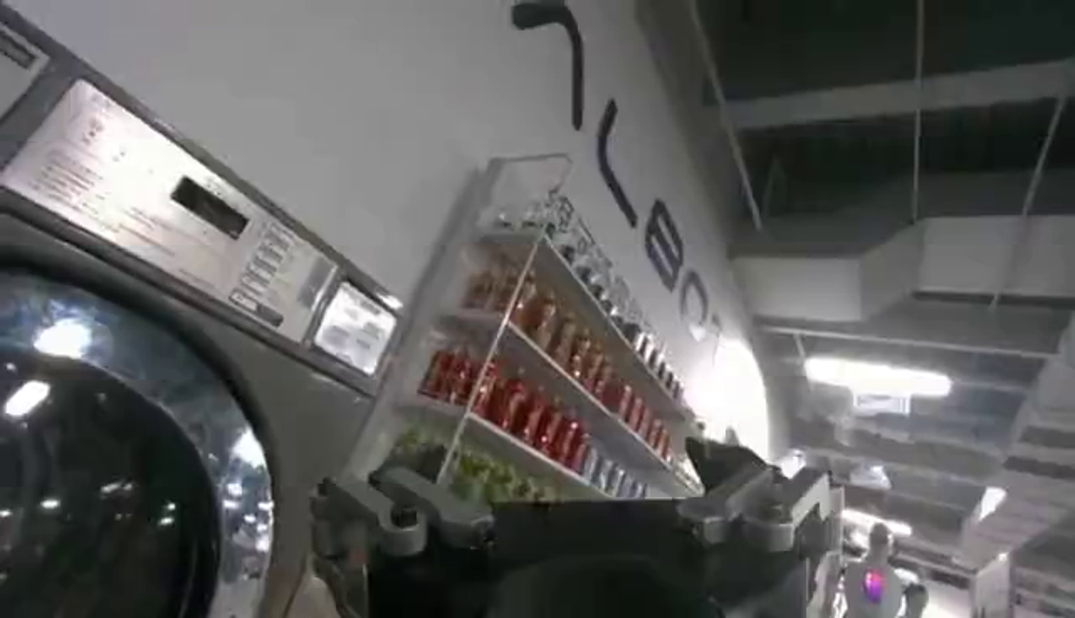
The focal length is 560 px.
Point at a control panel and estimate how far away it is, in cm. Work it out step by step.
Pixel: (187, 209)
Opposite edges: (148, 262), (201, 165)
Size in the image = √((201 − 148)² + (262 − 165)²) = 111 px
True size ≈ 10.7 cm
Depth = focal length × true size ÷ size in the image = 560 × 10.7 ÷ 111 = 54.0 cm
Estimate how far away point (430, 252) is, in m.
2.042
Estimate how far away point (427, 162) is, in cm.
198.6
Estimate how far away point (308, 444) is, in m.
0.690
